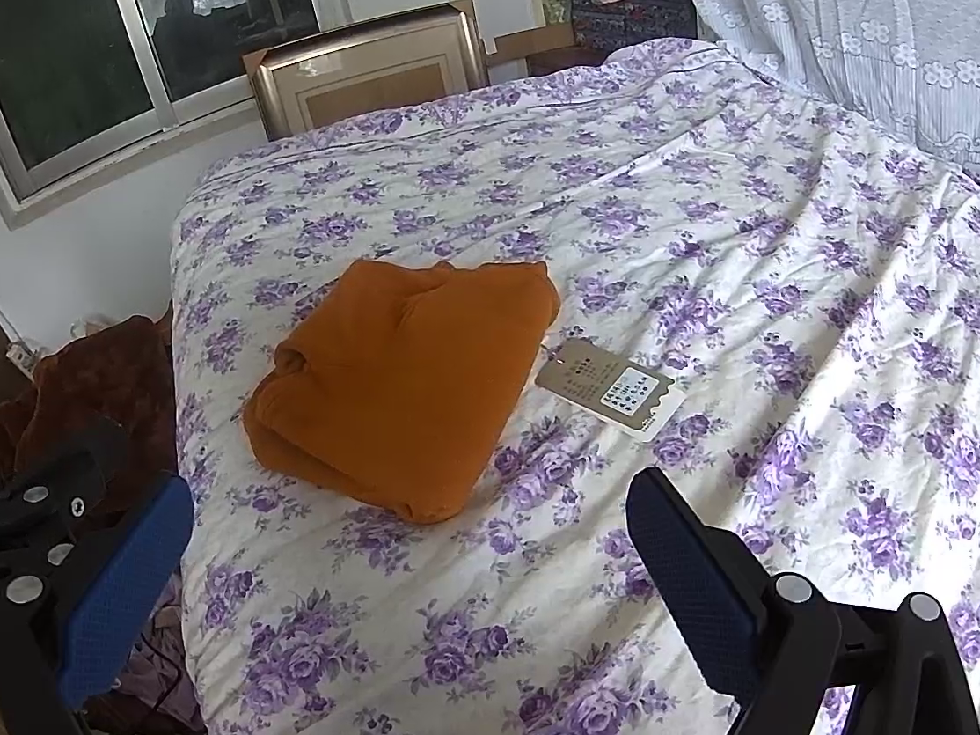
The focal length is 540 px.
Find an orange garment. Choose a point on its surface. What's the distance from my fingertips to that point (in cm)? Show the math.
Where the fingertips would meet: at (416, 470), depth: about 12.9 cm
Orange garment: at (386, 400), depth: about 31.5 cm
Ahead = object depth - fingertip depth = 31.5 - 12.9 = 18.6 cm
Right of the fingertips: about -1.6 cm
Down from the fingertips: about 1.0 cm
Straight-line distance = sqrt(ahead^2 + right^2 + down^2) = sqrt(18.6^2 + (-1.6)^2 + 1.0^2) = 18.7 cm
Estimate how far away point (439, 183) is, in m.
0.620
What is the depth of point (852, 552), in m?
0.189
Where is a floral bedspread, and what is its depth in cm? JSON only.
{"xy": [518, 627], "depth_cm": 22.2}
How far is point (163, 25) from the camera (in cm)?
127.7
